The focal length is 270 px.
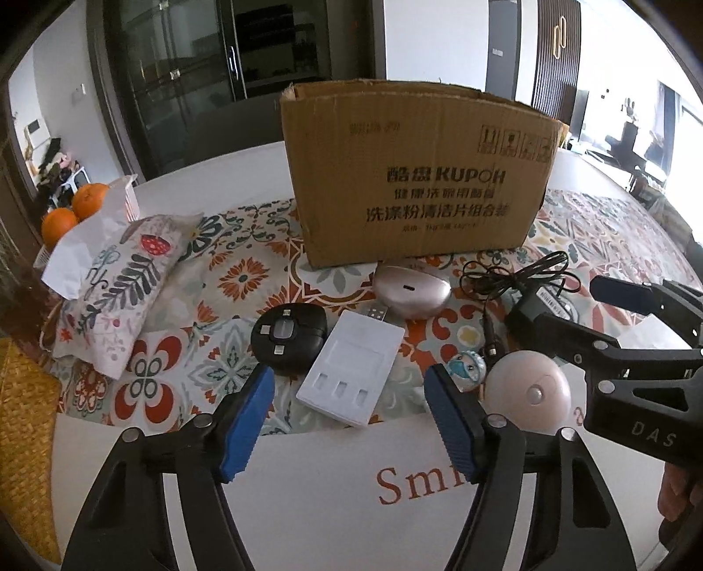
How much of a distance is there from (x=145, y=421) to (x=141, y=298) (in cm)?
11.4

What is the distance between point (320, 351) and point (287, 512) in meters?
0.11

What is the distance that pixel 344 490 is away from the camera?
0.13 meters

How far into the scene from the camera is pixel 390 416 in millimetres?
164

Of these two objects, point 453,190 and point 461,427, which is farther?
point 453,190

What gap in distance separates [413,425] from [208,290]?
222mm

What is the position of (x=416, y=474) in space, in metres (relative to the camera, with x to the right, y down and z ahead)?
(0.042, 0.108, 0.138)

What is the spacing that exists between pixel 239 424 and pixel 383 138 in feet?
0.57

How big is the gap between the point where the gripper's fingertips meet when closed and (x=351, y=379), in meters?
0.04

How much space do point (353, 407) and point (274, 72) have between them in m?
3.47

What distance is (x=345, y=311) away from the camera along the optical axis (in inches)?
7.80

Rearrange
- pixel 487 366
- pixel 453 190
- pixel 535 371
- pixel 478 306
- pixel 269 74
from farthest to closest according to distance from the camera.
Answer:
pixel 269 74 > pixel 478 306 > pixel 453 190 > pixel 487 366 > pixel 535 371

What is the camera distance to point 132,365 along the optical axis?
0.629ft

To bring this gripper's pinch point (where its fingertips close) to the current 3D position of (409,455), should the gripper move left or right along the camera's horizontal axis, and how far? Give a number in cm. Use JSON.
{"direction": "right", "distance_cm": 3.8}

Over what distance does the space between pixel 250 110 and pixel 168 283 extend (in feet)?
1.69

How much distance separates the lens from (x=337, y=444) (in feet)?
0.51

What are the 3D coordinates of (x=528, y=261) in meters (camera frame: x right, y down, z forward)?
(0.197, -0.041, 0.246)

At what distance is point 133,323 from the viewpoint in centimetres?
19.0

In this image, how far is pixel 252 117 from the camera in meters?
0.52

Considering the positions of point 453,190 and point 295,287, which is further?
point 295,287

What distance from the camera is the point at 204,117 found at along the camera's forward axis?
50.3 centimetres

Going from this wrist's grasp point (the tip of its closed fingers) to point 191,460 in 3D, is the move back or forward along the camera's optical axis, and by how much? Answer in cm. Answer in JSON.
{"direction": "back", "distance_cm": 7.6}

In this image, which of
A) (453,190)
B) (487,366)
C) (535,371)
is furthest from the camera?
(453,190)

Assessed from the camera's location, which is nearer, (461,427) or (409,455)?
(461,427)

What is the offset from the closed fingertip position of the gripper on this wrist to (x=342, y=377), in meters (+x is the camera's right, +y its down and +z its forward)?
(-0.004, 0.015, 0.037)

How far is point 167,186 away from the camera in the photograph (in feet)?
1.50

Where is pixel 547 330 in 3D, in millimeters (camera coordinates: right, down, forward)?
(147, 24, 159)
